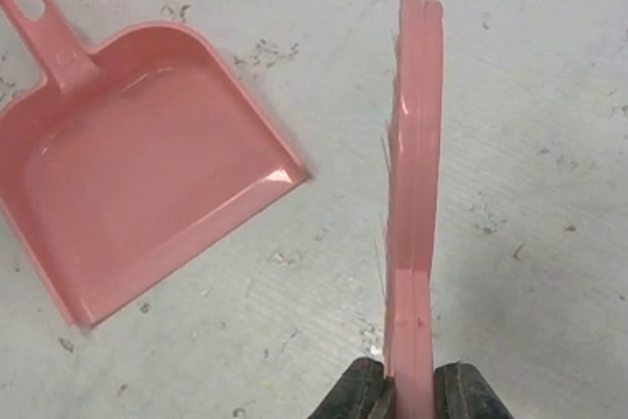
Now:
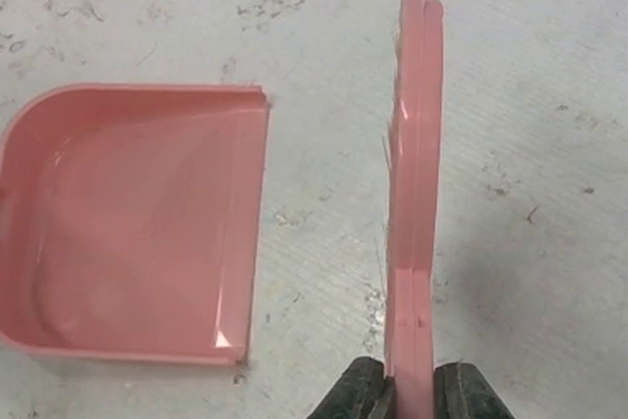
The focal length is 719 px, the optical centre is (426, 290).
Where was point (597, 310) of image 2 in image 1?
[581, 341]
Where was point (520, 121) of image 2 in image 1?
[504, 164]
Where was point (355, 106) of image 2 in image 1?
[348, 150]
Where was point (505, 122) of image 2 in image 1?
[490, 165]
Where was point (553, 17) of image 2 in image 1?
[533, 67]
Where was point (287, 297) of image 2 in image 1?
[285, 333]
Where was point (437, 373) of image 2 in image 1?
on the gripper
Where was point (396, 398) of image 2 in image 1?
on the gripper
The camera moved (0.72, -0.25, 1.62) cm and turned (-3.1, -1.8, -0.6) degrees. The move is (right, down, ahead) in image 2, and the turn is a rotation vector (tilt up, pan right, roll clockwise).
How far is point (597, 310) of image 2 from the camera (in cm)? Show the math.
In image 1: (581, 341)
Lens distortion: small
With the camera's turn undone = (581, 341) rotated by (3.1, 1.8, 0.6) degrees = (604, 304)
Shift in x = 604 - 597 = 7 px, too small to triangulate
Depth ≈ 31.8 cm
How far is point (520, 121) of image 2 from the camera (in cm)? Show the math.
In image 1: (504, 164)
Lens distortion: small
With the camera's turn undone = (504, 164) rotated by (3.1, 1.8, 0.6) degrees = (529, 124)
Shift in x = 529 - 520 = 9 px, too small to triangulate
Depth ≈ 35.0 cm
